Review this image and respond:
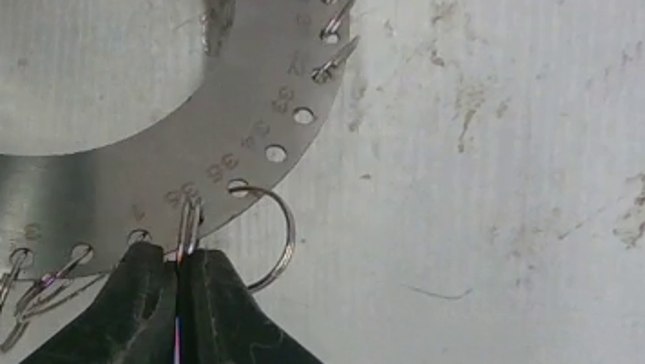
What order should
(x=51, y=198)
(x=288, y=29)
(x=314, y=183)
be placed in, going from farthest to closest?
(x=314, y=183), (x=288, y=29), (x=51, y=198)

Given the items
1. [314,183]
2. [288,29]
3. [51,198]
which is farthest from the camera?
[314,183]

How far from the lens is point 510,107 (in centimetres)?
23.2

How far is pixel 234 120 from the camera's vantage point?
7.21 inches

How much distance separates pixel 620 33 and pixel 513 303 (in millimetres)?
83

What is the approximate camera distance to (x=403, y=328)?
0.23 m

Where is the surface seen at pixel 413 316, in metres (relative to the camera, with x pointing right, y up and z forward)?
(0.024, -0.037, 0.227)

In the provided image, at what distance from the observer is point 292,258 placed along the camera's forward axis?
0.721 feet

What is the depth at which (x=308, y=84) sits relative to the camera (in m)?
0.19

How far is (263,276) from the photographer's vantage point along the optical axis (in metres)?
0.22

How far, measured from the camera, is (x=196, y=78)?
0.702ft

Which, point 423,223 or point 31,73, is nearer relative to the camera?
point 31,73

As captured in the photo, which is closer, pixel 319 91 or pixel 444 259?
pixel 319 91

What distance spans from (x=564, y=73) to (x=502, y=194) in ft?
0.13

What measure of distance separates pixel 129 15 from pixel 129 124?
30 millimetres

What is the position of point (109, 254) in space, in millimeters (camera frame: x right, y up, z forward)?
(-46, -16, 166)

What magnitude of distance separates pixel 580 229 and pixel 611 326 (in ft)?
0.10

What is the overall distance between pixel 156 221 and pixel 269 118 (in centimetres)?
3.7

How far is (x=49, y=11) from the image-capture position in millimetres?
206

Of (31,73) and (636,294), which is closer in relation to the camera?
(31,73)

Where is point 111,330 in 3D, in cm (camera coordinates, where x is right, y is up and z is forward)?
(-2.7, -1.9, 9.8)

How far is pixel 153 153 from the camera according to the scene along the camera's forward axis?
0.574ft

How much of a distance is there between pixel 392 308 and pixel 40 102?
0.11 meters
